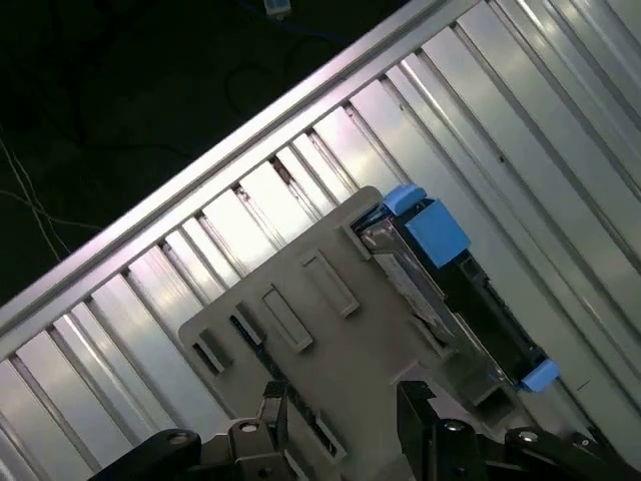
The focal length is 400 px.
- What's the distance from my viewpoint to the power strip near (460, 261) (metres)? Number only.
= not found
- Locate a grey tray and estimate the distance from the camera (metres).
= (300, 290), 0.331 metres
